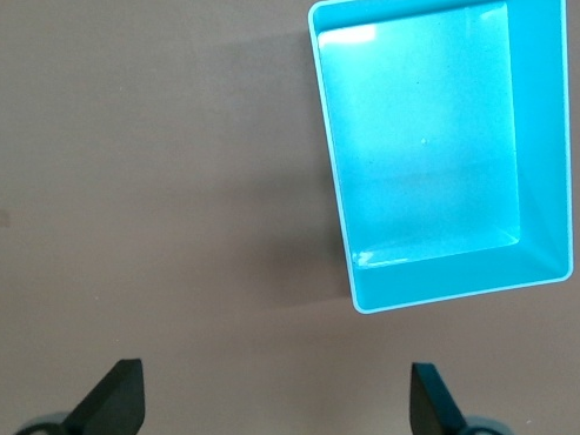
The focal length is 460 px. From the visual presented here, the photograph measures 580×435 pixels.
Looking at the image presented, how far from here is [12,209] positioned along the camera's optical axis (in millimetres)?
573

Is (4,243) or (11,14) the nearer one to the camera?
(11,14)

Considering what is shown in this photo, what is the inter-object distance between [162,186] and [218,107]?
0.12m

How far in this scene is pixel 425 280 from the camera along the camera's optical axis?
523 millimetres

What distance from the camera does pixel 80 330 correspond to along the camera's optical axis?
614mm

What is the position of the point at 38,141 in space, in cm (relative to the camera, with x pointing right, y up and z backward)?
(-30.0, 9.1, -55.2)

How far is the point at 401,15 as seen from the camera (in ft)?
1.63

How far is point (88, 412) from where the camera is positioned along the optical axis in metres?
0.12

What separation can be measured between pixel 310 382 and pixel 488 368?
0.810 feet

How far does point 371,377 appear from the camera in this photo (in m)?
0.62

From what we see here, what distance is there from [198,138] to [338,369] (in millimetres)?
357

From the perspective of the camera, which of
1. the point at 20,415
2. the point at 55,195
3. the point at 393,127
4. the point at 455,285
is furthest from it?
the point at 20,415

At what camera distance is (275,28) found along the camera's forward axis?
0.51 meters

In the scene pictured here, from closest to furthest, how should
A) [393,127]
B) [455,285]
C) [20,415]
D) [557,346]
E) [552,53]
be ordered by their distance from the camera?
[552,53] → [455,285] → [393,127] → [557,346] → [20,415]

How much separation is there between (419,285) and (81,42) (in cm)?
47.4

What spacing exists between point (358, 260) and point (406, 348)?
5.71 inches

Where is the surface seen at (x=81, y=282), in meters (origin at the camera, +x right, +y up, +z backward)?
(-0.267, -0.084, -0.596)

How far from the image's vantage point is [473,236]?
22.27 inches

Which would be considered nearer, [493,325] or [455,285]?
[455,285]

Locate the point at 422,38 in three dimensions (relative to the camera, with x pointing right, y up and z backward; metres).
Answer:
(0.152, 0.205, -0.507)

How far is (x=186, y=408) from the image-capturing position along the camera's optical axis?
64.0 cm

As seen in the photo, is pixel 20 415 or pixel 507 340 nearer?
pixel 507 340

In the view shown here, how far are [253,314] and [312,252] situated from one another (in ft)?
0.38
